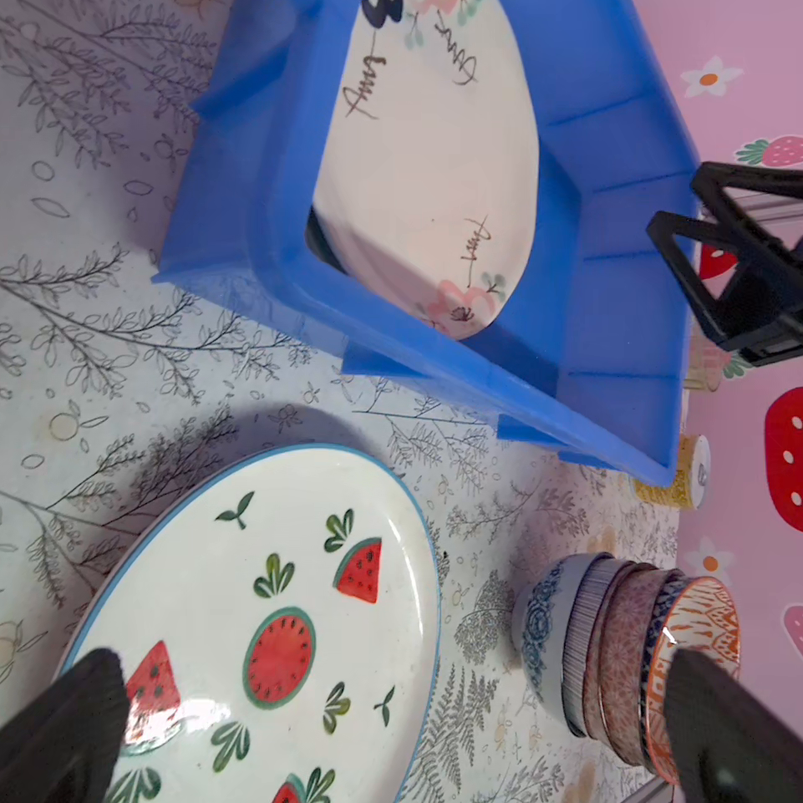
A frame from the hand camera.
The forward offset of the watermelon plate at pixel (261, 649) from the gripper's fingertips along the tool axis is 11.0 centimeters.
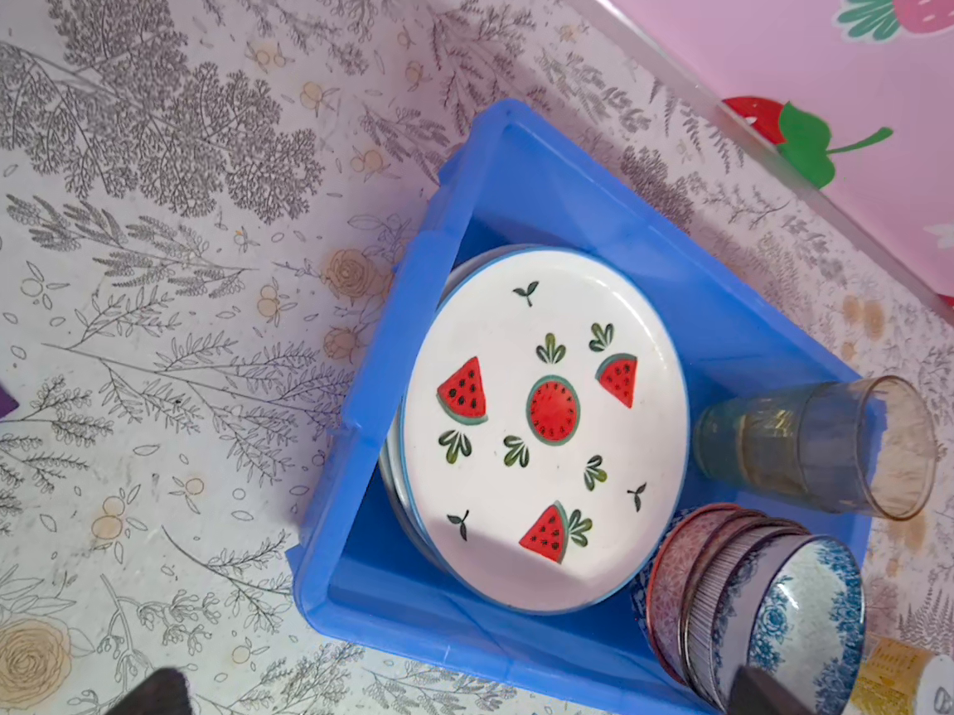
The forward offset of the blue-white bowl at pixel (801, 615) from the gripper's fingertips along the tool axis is 19.8 centimeters.
